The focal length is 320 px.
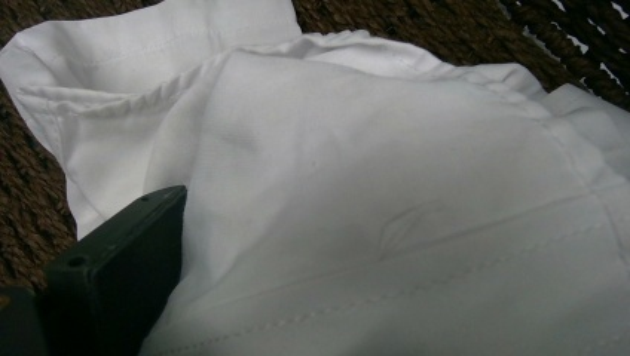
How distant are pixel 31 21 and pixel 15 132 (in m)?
0.048

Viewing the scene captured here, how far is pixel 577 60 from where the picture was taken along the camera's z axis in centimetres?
10.9

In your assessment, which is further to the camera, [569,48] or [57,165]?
[57,165]

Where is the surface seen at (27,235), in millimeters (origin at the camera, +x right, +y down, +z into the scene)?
(-119, 23, 132)

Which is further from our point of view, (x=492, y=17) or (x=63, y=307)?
(x=492, y=17)

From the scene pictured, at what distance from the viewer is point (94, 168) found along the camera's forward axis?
0.340 feet

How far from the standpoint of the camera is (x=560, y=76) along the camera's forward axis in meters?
0.111

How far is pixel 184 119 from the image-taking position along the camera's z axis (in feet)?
0.321

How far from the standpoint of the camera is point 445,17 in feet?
0.385

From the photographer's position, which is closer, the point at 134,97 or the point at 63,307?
the point at 63,307

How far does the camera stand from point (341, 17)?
11.5 cm

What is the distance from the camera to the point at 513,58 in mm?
114

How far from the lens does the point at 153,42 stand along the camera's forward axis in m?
0.109

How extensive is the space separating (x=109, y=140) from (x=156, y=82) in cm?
2.4

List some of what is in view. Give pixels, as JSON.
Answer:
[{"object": "white cloth", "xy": [372, 184]}]

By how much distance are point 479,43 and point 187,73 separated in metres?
0.101

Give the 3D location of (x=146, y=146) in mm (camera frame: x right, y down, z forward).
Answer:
(-56, -11, 107)
